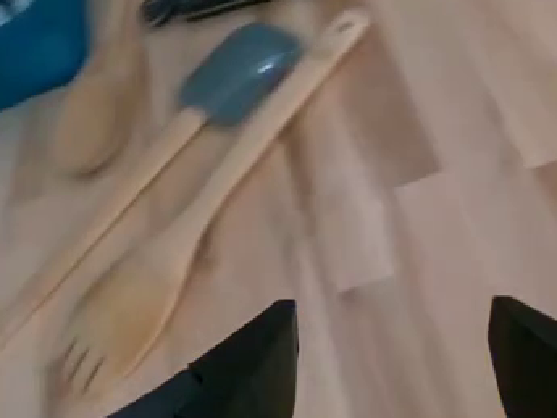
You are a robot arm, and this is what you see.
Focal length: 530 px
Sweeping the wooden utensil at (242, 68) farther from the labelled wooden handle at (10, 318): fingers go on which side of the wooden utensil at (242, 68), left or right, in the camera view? left
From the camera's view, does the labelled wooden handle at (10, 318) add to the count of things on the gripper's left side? yes
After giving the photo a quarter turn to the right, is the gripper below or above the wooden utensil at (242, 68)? below
